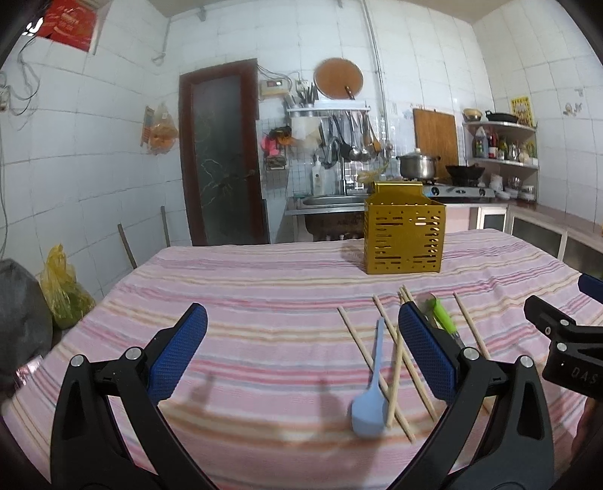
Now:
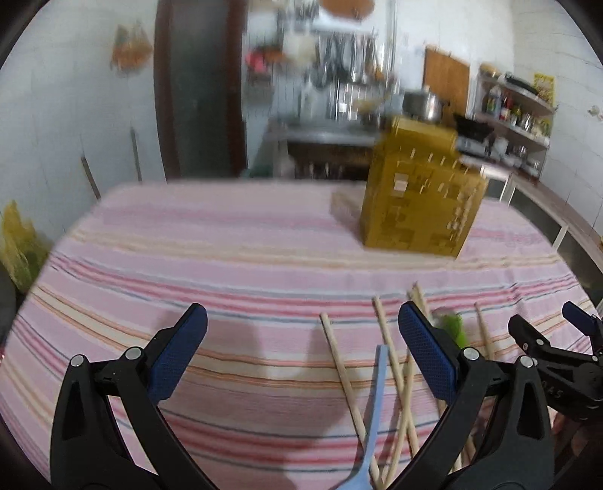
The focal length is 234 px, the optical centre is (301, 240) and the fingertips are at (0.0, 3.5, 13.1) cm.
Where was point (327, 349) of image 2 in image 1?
[342, 322]
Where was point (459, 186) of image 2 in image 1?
[425, 215]
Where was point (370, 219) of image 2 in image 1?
[367, 254]
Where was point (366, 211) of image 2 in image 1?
[365, 251]
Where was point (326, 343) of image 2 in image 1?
[341, 320]
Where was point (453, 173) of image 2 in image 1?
[418, 207]
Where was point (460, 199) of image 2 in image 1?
[428, 225]
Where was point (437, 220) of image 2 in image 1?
[416, 244]
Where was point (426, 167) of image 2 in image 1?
[397, 207]
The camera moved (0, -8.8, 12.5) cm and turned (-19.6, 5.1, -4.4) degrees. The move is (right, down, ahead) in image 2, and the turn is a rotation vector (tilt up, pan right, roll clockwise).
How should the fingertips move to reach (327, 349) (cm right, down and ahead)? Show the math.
Same point in image 1: (342, 322)
Lens distortion: small
With the camera's turn undone = (342, 322) rotated by (19.6, -5.1, 4.4) degrees = (316, 240)
Parallax in y = 240 − 349 = -109 px
Pixels from centre = 240 − 240 = 0 px
Depth = (focal length × move down − pixels from centre × move ahead) ÷ parallax = (234 × (-8.8) − 0 × 12.5) ÷ (-109) = (-2059.2 − 0) ÷ (-109) = -2059.2 ÷ (-109) = 18.9 cm
Right of the camera ≈ 2.3 cm
Down from the camera ≈ 9.6 cm
From the fingertips = (right, down, depth) − fingertips = (2.3, 9.6, 18.9) − (0.0, 3.5, 13.1) = (2.3, 6.1, 5.8) cm
Between the fingers? no
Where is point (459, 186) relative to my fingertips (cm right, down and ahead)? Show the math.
Same point in image 1: (425, 215)
Lens distortion: too large to triangulate
Depth by eye ≈ 23.1 cm
Right of the camera ≈ 19.3 cm
Down from the camera ≈ -6.6 cm
From the fingertips = (right, down, depth) − fingertips = (19.3, -6.6, 23.1) − (0.0, 3.5, 13.1) = (19.3, -10.1, 10.0) cm
Between the fingers? no
